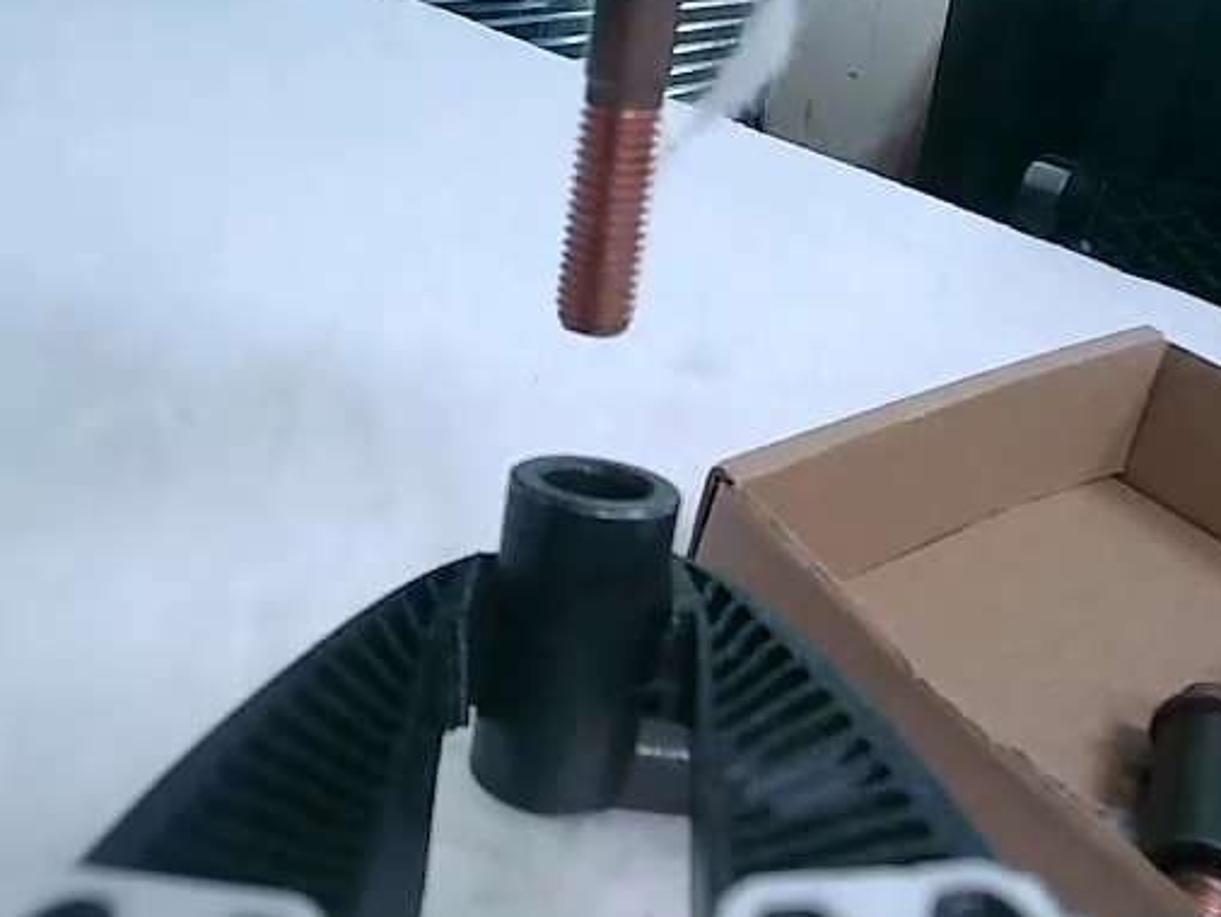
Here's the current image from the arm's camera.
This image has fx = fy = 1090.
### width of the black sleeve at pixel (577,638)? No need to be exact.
19 mm

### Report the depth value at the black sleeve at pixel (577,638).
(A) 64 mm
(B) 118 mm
B

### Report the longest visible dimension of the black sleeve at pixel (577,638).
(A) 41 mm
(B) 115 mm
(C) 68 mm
A

